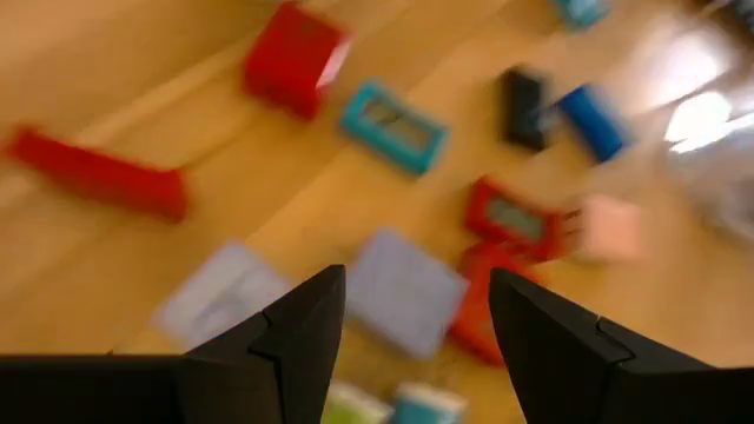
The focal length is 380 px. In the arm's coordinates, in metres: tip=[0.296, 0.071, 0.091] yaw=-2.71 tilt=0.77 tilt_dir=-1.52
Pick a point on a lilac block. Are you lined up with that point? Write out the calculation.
Lilac block: at (404, 290)
Spot straight below the gripper: (333, 316)
Error right in the picture ≈ 0.030 m
Error up in the picture ≈ 0.012 m
Picture right, in the arm's axes = (cos(yaw), sin(yaw)) = (cos(-2.71), sin(-2.71)) = (-0.908, -0.418)
Picture up, in the arm's axes = (-sin(yaw), cos(yaw)) = (0.418, -0.908)
Move = error right × picture right + error up × picture up = 0.030 × (-0.908, -0.418) + 0.012 × (0.418, -0.908) = (-0.022, -0.023) m
New position = tip + move = (0.296, 0.071) + (-0.022, -0.023) = (0.274, 0.048) m
Distance to move = √((-0.022)² + (-0.023)²) = 0.032 m
Lined up (within 0.02 m)? 0.032 ≥ 0.02, so no
